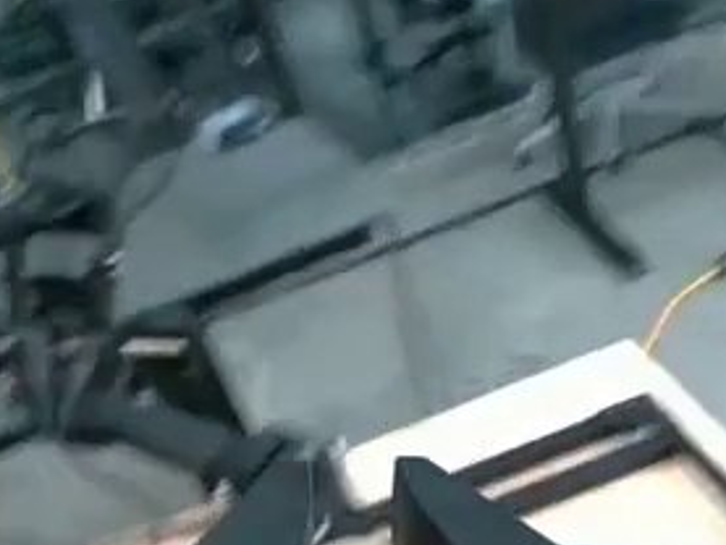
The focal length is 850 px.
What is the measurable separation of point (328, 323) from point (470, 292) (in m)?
0.475

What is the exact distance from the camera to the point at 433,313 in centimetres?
272.9

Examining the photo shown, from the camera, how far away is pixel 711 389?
2104 mm

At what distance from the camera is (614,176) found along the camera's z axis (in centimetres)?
317.8

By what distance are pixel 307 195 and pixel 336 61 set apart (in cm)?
258.7

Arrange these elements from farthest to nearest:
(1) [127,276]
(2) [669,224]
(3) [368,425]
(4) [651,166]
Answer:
(4) [651,166]
(2) [669,224]
(3) [368,425]
(1) [127,276]

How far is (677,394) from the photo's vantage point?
2.822ft

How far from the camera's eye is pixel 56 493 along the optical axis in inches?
94.46

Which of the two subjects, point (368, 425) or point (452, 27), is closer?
point (368, 425)

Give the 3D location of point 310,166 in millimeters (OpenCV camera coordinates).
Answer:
(-84, -162, 1331)

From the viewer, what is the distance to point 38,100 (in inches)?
131.24

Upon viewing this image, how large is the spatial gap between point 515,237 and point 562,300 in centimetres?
45.9

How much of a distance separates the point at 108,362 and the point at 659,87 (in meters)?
3.331

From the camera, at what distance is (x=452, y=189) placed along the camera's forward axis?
344.4 cm

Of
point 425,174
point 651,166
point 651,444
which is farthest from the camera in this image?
point 425,174

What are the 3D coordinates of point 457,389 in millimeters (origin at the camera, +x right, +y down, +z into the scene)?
(256, 325, 2368)

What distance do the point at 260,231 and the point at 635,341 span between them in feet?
4.812

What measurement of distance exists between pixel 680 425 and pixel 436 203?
2.600 m

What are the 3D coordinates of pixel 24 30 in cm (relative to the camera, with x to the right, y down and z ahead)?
(-129.6, -92.6, 321.3)

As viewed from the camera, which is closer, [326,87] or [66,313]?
[66,313]

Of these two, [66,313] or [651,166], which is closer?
[66,313]

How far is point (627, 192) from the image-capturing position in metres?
3.036

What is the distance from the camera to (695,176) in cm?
301.1
